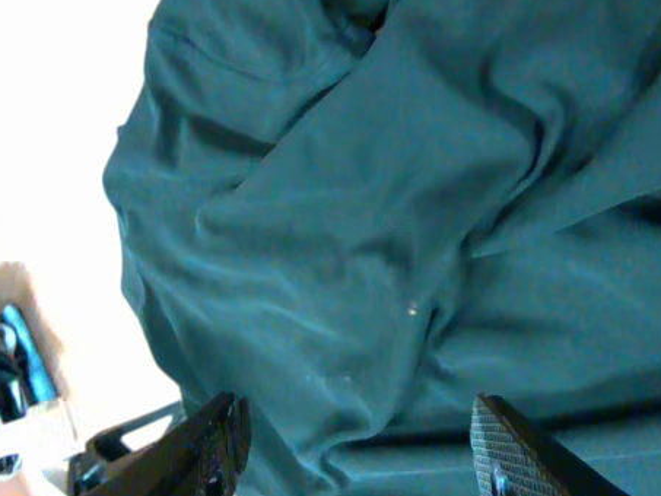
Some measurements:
Compare the depth of the spot at pixel (x=450, y=124) and the spot at pixel (x=73, y=113). Which is farther? Probably the spot at pixel (x=73, y=113).
Tell me how far into the scene the spot at pixel (x=76, y=5) sits, measured from the camera. I need it in meters. Its depth is about 0.411 m.
whether the spot at pixel (x=121, y=32) is farther from the viewer than the spot at pixel (x=105, y=251)
Write 1 for yes and 0 for no. 0
Calculate the distance from the spot at pixel (x=574, y=105) to the spot at pixel (x=105, y=251). I need it in meters. Roughly 0.455 m.
